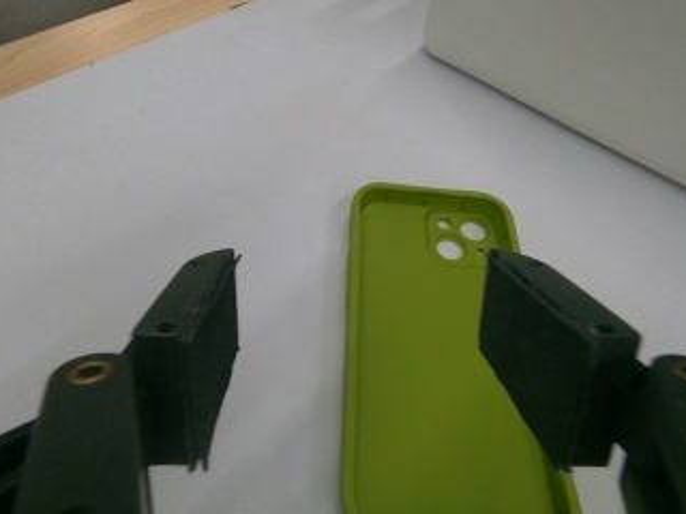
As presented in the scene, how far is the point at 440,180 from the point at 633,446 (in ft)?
0.627

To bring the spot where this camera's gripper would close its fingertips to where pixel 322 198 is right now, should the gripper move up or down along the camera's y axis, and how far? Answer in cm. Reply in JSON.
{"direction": "up", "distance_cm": 3.7}

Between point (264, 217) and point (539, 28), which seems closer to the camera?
point (264, 217)

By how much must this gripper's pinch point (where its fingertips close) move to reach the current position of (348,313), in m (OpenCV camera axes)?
(0.000, 0.016, 0.079)

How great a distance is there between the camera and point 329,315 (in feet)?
0.639

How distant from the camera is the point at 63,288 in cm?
18.8

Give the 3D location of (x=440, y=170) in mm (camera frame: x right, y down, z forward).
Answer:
(52, -47, 255)

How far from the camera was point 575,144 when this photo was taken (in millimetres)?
278

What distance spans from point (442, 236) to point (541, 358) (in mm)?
143

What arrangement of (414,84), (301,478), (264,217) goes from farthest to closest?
(414,84) → (264,217) → (301,478)

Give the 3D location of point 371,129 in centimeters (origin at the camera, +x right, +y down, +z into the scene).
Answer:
(1.6, -7.3, 27.0)

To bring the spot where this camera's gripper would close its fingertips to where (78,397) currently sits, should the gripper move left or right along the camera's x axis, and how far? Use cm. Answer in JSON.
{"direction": "left", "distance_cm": 3.8}

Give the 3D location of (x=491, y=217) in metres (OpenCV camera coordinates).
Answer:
(0.072, -0.019, 0.233)

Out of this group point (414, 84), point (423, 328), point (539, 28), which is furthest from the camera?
point (414, 84)

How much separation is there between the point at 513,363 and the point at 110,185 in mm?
207

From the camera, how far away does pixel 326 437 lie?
16.5 centimetres

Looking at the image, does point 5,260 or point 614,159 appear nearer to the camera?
point 5,260

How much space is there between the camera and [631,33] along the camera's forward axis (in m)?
0.233

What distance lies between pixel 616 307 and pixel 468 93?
0.519ft

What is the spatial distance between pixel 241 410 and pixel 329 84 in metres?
0.208

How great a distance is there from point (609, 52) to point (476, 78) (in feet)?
0.263

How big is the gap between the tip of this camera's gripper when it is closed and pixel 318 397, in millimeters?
76

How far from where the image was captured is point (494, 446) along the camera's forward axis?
6.63 inches

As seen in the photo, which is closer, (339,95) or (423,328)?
(423,328)

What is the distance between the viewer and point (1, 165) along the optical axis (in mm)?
225

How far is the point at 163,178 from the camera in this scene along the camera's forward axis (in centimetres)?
23.1

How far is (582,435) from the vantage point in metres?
0.078
